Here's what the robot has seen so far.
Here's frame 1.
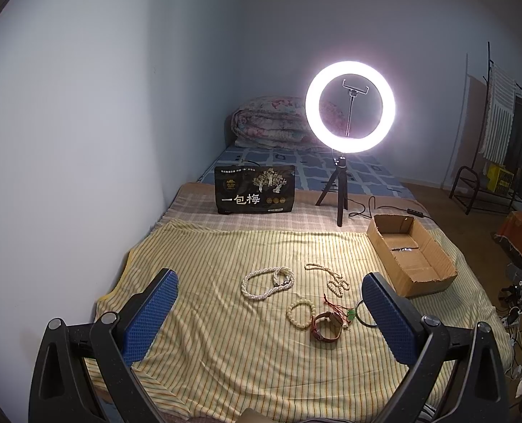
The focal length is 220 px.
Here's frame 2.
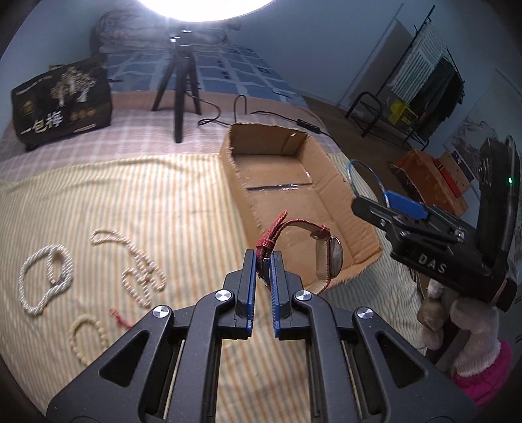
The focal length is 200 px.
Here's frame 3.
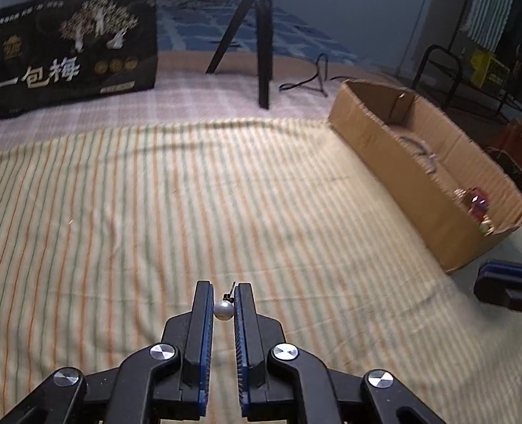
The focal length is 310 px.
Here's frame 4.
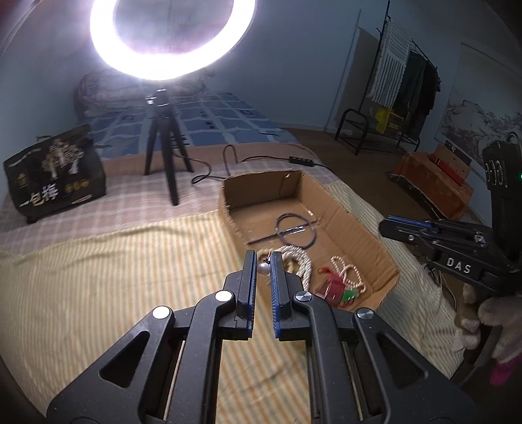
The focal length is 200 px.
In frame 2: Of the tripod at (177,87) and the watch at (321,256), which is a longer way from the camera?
tripod
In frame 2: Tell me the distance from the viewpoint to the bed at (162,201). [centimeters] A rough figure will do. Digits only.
24
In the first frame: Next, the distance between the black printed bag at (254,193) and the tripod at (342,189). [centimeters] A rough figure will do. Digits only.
26
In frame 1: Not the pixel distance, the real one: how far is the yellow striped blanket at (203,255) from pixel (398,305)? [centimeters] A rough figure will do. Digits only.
47
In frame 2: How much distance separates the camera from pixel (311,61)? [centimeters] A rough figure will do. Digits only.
139
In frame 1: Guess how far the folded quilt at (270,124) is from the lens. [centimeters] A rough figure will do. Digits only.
127
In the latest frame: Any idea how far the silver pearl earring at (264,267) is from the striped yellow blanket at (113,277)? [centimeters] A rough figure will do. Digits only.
22
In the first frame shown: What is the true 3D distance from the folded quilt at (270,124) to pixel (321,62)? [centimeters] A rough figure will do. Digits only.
78
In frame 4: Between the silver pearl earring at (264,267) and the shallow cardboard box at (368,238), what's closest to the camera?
silver pearl earring
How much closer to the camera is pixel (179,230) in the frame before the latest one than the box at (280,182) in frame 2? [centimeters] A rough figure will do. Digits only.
10
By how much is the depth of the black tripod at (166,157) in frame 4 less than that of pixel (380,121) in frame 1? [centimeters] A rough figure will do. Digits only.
21
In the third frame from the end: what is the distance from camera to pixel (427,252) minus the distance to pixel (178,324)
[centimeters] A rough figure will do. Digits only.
3
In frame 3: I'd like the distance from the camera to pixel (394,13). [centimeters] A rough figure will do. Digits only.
161
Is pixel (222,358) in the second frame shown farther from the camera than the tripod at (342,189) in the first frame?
no
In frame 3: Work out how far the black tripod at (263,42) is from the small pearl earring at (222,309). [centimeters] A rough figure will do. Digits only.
37
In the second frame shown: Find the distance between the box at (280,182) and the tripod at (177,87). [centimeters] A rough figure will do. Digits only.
24
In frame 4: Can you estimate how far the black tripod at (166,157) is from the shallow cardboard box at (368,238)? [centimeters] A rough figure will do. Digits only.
35
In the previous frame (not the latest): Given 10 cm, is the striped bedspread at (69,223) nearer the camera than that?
no
